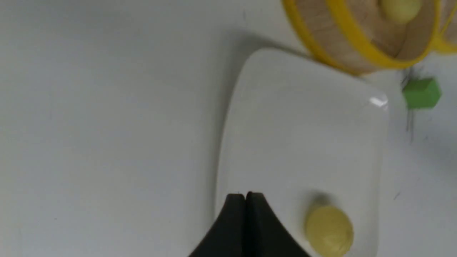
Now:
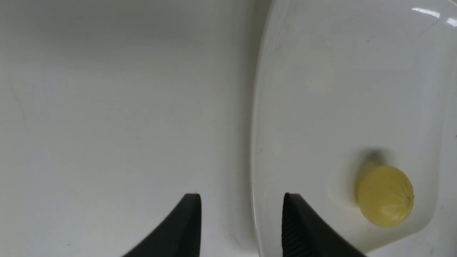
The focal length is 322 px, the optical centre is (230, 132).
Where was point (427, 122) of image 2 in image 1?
[365, 178]
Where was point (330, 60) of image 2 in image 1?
[287, 113]
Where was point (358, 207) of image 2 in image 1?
[307, 242]
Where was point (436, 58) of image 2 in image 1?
[370, 127]
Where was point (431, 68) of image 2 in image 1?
[367, 134]
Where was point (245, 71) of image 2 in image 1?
[223, 108]
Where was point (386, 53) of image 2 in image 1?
[330, 116]
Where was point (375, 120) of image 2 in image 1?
[322, 167]
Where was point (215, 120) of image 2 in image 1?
[196, 141]
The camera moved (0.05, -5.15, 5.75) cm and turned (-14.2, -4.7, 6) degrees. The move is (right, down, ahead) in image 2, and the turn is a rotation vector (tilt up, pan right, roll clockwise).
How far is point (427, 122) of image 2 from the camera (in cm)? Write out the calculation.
Same point in image 1: (365, 178)
Lens distortion: small
Corrected for the turn = (365, 178) rotated by (14.2, 4.7, -6) degrees = (397, 82)
Shift in y = 82 - 122 = -40 px
Pixels from centre = 82 - 132 = -50 px
Depth = (focal length × move down - pixels from centre × move ahead) / shift = (322 × (-5.15) - (-50) × 5.75) / (-40) = (-1658.3 - (-287.5)) / (-40) = -1370.8 / (-40) = 34.3 cm
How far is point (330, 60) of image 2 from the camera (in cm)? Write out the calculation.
Same point in image 1: (287, 113)
Lens distortion: small
Corrected for the turn = (287, 113) rotated by (14.2, 4.7, -6) degrees = (312, 21)
Shift in y = 21 - 60 = -39 px
Pixels from centre = 21 - 132 = -111 px
Depth = (focal length × move down - pixels from centre × move ahead) / shift = (322 × (-5.15) - (-111) × 5.75) / (-39) = (-1658.3 - (-638.25)) / (-39) = -1020.05 / (-39) = 26.2 cm
